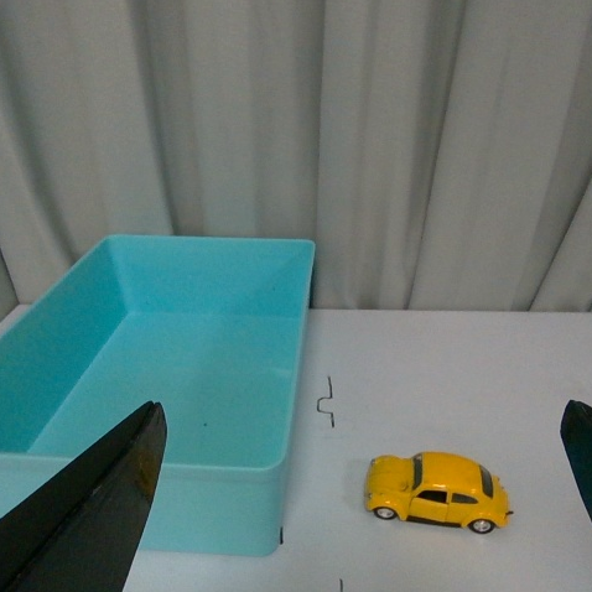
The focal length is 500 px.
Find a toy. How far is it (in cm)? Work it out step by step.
Location: (431, 487)
Opposite edges: (367, 479), (508, 499)
Apparent size = √((508 − 367)² + (499 − 479)²) = 142 px
Actual size ≈ 10.3 cm
Depth = focal length × actual size / apparent size = 500 × 10.3 / 142 = 36.3 cm
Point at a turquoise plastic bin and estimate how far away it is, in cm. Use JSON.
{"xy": [230, 331], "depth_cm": 57.3}
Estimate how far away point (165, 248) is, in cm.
56.1
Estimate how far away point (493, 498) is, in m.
0.352
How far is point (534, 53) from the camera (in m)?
0.443
